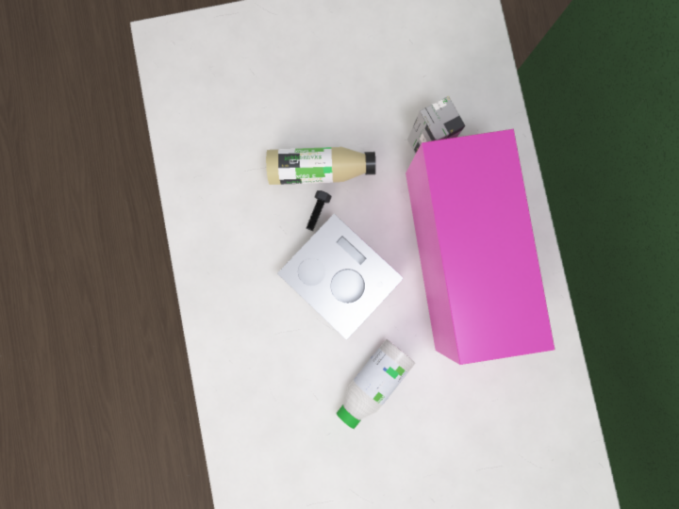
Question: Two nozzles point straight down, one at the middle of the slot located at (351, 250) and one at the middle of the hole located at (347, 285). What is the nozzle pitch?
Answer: 44 mm

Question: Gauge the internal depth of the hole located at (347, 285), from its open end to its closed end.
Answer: 28 mm

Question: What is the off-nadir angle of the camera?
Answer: 5°

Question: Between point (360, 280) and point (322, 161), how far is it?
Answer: 158 mm

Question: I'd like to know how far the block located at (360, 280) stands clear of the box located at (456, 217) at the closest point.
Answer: 32 mm

